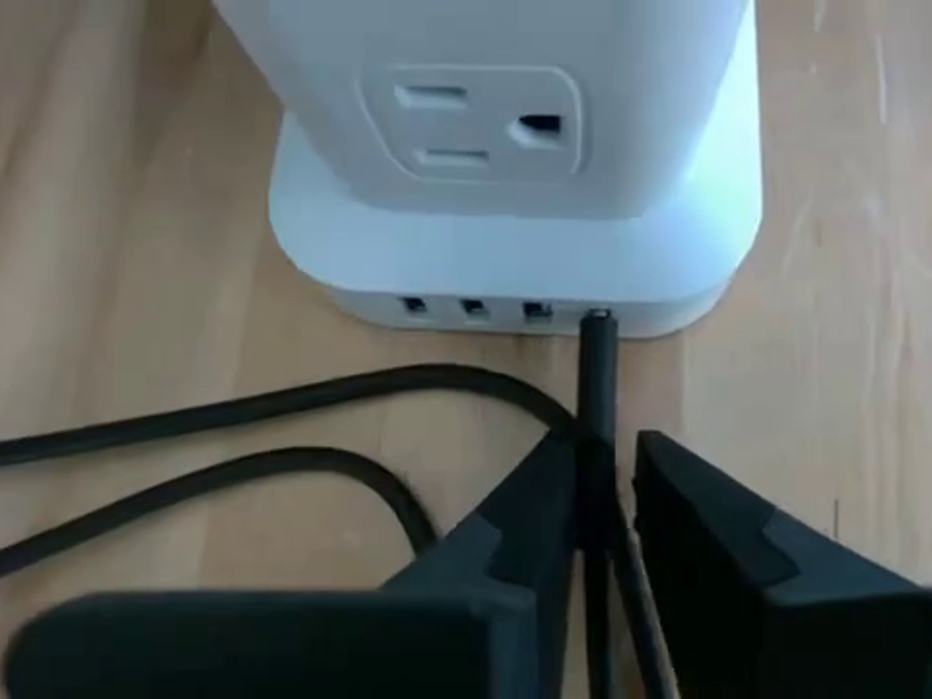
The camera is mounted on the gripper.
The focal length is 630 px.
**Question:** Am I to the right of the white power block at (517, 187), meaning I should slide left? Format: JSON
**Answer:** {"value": true}

